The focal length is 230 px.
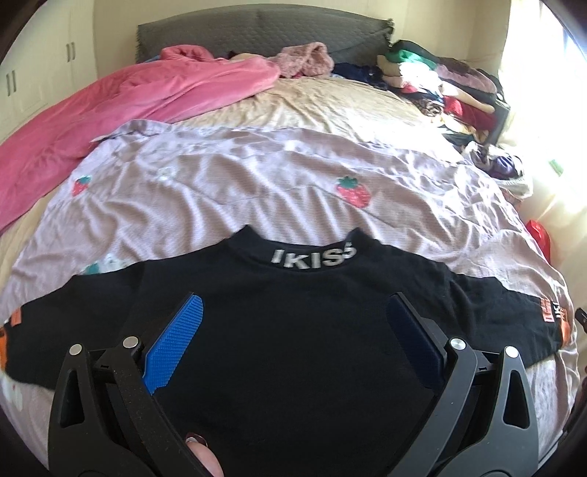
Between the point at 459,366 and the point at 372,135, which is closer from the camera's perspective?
the point at 459,366

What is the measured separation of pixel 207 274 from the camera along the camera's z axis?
21.6 cm

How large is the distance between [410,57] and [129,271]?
5.913ft

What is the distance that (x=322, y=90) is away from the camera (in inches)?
35.83

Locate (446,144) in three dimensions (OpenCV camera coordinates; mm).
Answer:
(566, -333, 647)

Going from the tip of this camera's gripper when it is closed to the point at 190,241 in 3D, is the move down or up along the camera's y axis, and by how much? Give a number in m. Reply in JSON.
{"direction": "up", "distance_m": 0.026}

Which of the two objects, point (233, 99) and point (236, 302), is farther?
point (233, 99)

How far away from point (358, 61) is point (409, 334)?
192.6 cm

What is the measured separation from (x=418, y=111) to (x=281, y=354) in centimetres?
151.2

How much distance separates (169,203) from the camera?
0.937 feet

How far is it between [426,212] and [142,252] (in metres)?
0.403

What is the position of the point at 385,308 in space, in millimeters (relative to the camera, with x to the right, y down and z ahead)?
(94, 76, 209)

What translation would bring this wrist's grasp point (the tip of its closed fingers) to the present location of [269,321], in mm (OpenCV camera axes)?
(-21, 44, 62)

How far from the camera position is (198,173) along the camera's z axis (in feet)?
1.069

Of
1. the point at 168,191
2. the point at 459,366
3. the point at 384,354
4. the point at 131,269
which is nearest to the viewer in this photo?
the point at 459,366

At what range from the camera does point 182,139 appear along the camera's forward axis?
1.428ft

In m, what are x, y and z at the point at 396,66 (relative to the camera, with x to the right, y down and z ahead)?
(0.716, -1.157, 1.119)

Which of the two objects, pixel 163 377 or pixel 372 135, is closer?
pixel 163 377

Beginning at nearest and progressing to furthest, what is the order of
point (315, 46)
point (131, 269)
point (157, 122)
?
point (131, 269) < point (157, 122) < point (315, 46)

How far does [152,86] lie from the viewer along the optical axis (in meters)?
0.504

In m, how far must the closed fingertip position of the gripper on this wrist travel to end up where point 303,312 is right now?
0.081

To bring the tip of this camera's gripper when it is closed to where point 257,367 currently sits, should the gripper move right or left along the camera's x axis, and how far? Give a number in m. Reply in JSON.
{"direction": "left", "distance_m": 0.029}

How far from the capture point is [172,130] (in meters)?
0.476

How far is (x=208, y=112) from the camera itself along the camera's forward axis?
63.8 cm

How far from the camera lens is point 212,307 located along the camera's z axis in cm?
19.5

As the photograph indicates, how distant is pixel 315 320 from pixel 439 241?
0.230 meters

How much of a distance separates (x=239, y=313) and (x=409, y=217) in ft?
0.883
